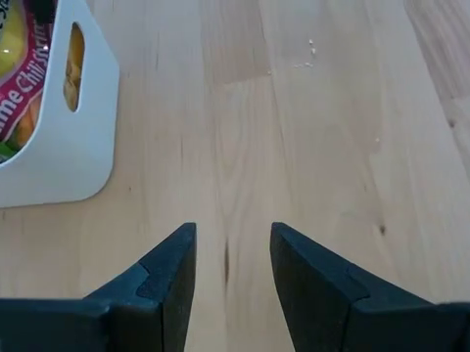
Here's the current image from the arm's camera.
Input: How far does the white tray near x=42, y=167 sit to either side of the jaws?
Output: Just about 9.3 cm left.
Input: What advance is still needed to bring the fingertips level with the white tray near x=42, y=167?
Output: 5.8 cm in the pointing direction.
